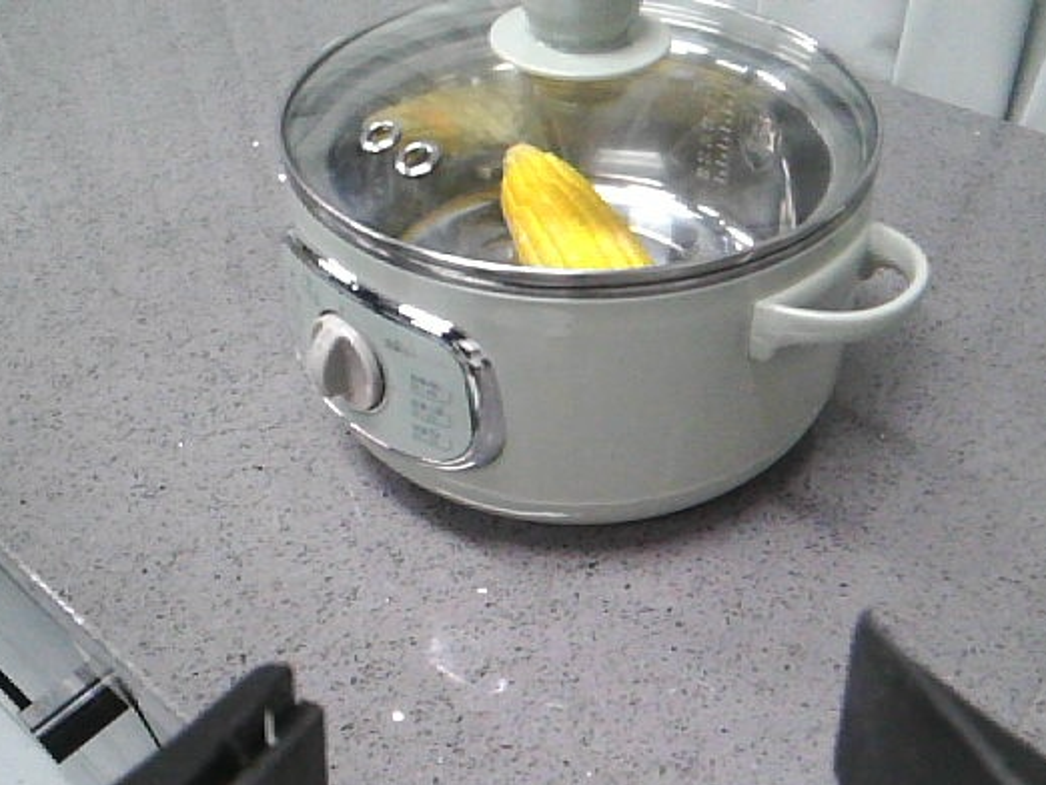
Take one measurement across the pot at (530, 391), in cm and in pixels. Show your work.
Physical size ≈ 23.7 cm
Edge pixels: (287, 261), (924, 261)
Size in the image = 924 - 287 = 637 px
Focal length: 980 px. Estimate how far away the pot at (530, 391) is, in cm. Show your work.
Distance from the camera = focal length * physical size / size in the image = 980 * 23.7 / 637 = 36.5 cm
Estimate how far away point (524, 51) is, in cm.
37.3
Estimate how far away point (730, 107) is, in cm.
46.2
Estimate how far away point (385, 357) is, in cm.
35.9
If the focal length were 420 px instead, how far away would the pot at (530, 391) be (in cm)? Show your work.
Distance from the camera = focal length * physical size / size in the image = 420 * 23.7 / 637 = 15.6 cm
